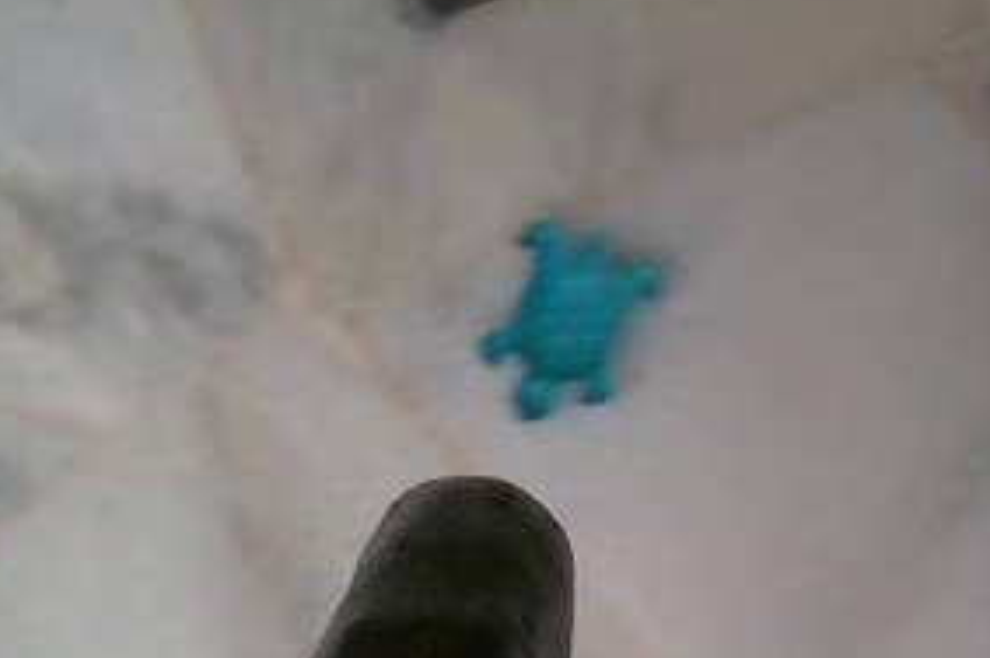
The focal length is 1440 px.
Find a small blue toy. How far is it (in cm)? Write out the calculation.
Pixel: (575, 313)
Opposite edges: (518, 415), (601, 242)
Apparent span = sqrt((601 - 518)^2 + (415 - 242)^2) = 192 px
True span ≈ 9.0 cm
Depth = focal length * true span / apparent span = 1440 * 9.0 / 192 = 67.5 cm
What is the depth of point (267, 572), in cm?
67.4
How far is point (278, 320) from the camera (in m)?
0.68
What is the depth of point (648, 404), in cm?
67.2
